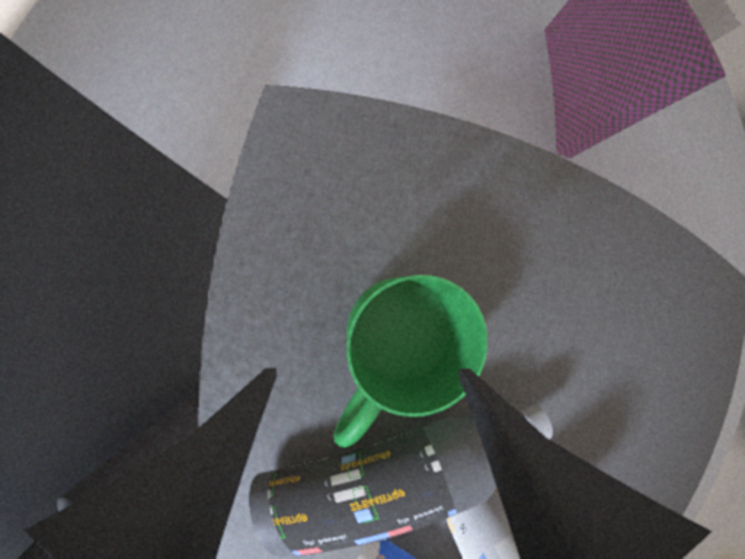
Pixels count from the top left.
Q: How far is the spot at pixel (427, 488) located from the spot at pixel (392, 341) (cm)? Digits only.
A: 10.0
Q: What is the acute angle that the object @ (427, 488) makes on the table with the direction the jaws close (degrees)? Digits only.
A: 19
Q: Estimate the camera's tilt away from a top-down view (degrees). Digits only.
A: 5
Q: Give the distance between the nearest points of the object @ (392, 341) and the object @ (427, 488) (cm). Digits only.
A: 1.3
